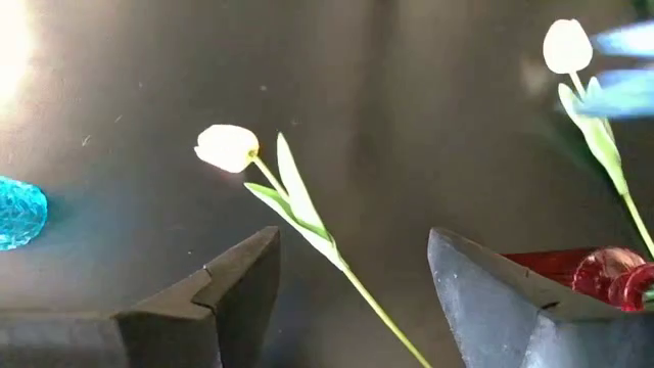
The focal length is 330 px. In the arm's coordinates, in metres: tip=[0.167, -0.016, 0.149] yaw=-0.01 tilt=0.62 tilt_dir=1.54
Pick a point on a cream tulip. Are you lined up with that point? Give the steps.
Cream tulip: pixel (227, 148)
Going straight down, the gripper lands at: (340, 264)
Error right in the picture ≈ -0.091 m
Error up in the picture ≈ 0.089 m
Picture right, in the arm's axes = (cos(yaw), sin(yaw)) = (cos(-0.01), sin(-0.01)) = (1.000, -0.010)
Picture up, in the arm's axes = (-sin(yaw), cos(yaw)) = (0.010, 1.000)
Move = error right × picture right + error up × picture up = -0.091 × (1.000, -0.010) + 0.089 × (0.010, 1.000) = (-0.090, 0.090) m
New position = tip + move = (0.167, -0.016) + (-0.090, 0.090) = (0.077, 0.074) m
Distance to move = √((-0.090)² + 0.090²) = 0.127 m
Lined up (within 0.02 m)? 0.127 ≥ 0.02, so no
